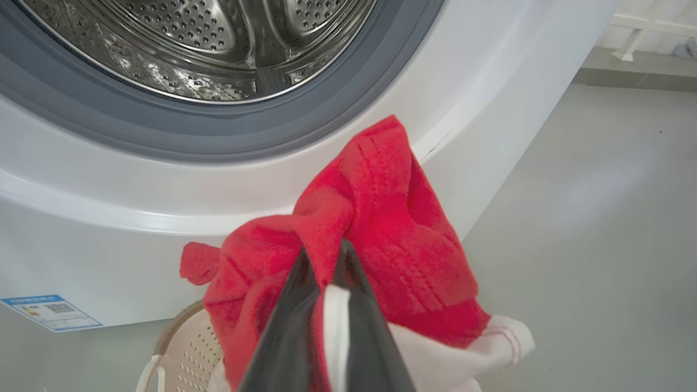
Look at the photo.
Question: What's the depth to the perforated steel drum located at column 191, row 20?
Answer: It's 48.8 centimetres away.

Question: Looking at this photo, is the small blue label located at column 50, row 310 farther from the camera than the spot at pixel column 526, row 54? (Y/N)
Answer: Y

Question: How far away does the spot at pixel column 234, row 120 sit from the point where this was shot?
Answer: 26.6 centimetres or so.

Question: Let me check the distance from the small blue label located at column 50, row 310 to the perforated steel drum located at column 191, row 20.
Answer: Straight line: 47.1 centimetres.

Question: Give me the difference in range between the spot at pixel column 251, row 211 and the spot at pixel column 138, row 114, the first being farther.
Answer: The gap is 7.1 centimetres.

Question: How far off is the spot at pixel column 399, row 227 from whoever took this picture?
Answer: It's 11.3 centimetres away.

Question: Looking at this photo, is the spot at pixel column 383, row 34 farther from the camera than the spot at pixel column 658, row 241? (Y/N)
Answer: N

